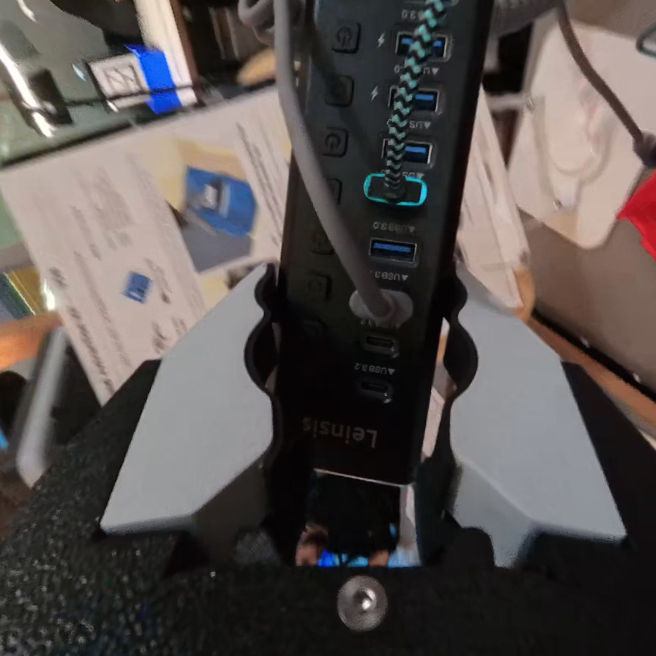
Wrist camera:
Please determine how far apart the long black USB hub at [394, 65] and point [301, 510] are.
4.8 inches
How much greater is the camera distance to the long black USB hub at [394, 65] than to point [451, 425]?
1.2 inches
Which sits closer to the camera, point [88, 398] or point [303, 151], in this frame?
Point [303, 151]
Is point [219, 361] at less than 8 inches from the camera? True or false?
True
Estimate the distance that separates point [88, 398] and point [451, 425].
19.0 inches
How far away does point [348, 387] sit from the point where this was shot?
4.9 inches
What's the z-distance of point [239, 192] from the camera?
16.0 inches
